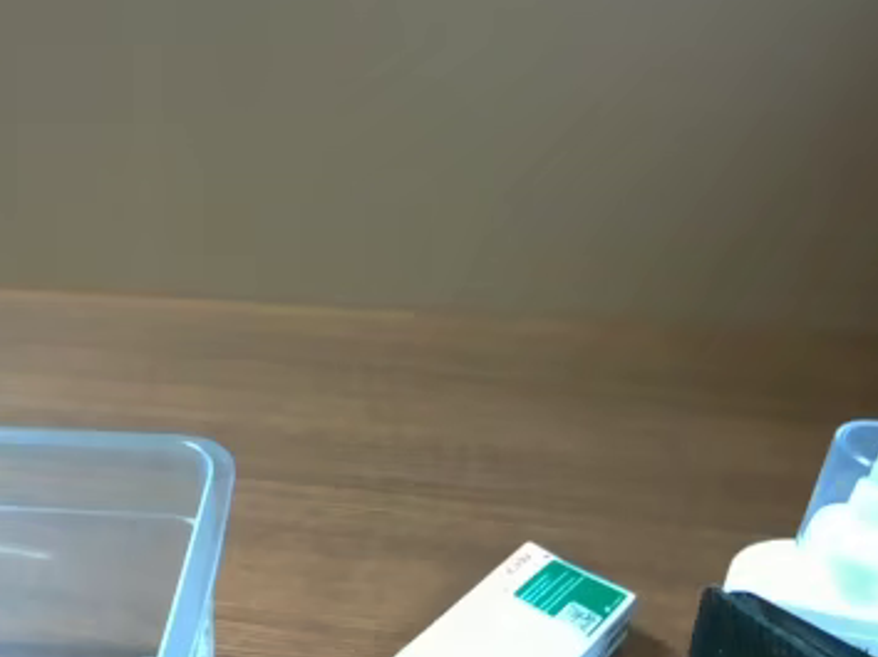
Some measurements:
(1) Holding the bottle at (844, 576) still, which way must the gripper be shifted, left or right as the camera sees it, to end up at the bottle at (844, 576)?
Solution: right
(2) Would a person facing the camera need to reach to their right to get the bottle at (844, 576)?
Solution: no
